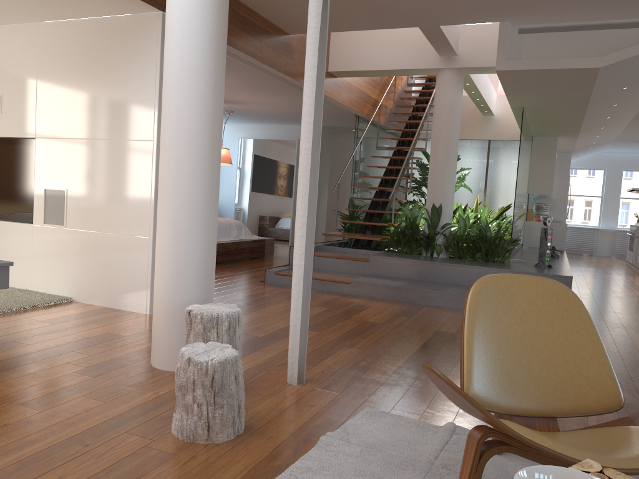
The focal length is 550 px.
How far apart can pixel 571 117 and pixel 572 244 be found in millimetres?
7486

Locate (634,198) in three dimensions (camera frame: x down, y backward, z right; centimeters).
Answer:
(-100, -1351, 768)

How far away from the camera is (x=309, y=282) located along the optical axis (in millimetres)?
2917

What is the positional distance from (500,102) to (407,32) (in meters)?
4.35

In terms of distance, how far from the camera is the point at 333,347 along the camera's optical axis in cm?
367

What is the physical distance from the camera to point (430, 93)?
9.95m

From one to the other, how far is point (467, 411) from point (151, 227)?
10.2 feet

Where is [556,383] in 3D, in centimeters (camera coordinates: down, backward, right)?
(50, -192, 82)

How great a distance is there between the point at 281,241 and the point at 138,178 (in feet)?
21.8

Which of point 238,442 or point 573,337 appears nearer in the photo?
point 573,337

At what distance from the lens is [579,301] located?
2037 millimetres

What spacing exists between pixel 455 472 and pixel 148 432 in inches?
47.3

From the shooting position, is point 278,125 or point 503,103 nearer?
point 503,103

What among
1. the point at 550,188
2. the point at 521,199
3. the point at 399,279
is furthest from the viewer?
the point at 550,188

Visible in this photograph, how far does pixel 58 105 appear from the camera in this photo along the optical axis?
4524mm

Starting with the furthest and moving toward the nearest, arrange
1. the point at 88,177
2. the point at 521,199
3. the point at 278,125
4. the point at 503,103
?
the point at 278,125, the point at 503,103, the point at 521,199, the point at 88,177

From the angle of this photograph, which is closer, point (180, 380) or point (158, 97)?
point (180, 380)

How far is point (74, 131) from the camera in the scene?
4.47m

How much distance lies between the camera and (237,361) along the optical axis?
223cm

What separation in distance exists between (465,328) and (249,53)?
407cm

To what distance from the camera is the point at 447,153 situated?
6.49 m

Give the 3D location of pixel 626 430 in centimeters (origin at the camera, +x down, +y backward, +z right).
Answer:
(57, -165, 92)

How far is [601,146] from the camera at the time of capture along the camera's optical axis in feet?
38.6
